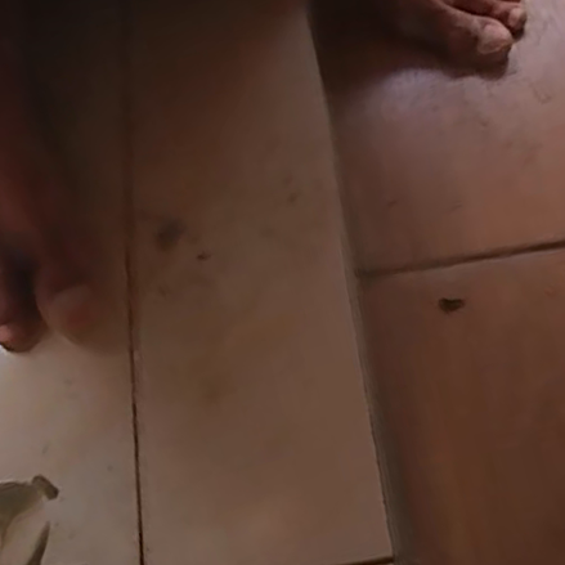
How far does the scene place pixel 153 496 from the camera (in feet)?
1.241

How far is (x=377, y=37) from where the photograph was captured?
516 mm

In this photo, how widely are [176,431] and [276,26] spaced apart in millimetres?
261

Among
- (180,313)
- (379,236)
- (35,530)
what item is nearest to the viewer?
(35,530)

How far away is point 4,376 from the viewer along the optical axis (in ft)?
1.366

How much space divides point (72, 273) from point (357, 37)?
0.247m

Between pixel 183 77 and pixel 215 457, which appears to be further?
pixel 183 77

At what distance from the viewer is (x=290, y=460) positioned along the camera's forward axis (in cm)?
37.6

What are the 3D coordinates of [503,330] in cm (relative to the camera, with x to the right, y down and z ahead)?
(12.8, 2.8, 42.9)

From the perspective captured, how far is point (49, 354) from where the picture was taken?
1.369ft

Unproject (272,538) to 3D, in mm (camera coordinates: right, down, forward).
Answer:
(-5, 124, 362)

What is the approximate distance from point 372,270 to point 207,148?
0.123m

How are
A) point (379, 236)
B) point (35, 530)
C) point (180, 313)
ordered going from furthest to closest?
point (379, 236) → point (180, 313) → point (35, 530)

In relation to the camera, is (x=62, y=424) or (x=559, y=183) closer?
(x=62, y=424)

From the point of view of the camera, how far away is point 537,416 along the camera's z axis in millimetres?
406

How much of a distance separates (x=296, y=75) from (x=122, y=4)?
116 millimetres

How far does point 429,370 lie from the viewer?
43.0 cm

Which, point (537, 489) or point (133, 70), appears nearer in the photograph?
point (537, 489)

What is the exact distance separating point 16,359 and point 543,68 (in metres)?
0.376

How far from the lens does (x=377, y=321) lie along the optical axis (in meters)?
0.443

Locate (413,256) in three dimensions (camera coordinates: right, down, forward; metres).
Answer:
(0.080, -0.015, 0.459)

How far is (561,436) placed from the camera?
399 mm

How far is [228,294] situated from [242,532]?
127 millimetres
